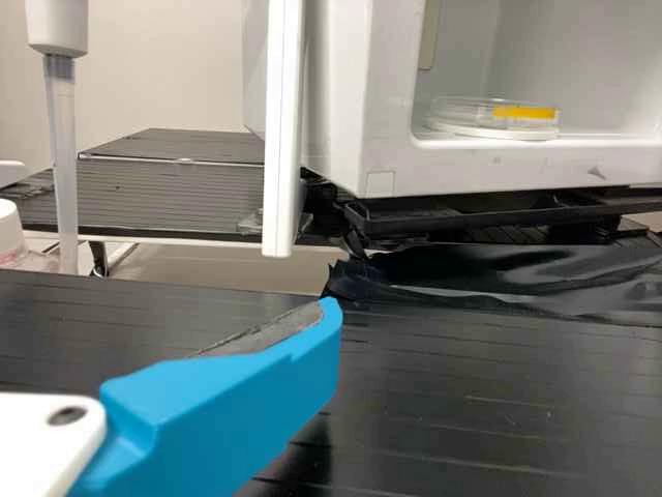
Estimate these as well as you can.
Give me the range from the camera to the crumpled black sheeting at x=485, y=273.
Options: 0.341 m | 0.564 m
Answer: 0.341 m
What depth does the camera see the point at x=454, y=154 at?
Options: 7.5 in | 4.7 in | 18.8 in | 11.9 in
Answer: 11.9 in
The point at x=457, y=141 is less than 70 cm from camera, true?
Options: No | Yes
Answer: Yes
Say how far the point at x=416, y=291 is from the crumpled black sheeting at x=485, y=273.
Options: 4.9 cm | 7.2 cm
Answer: 7.2 cm
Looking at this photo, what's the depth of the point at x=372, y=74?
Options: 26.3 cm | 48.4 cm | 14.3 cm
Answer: 26.3 cm
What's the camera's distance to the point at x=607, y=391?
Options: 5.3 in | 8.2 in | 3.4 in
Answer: 8.2 in
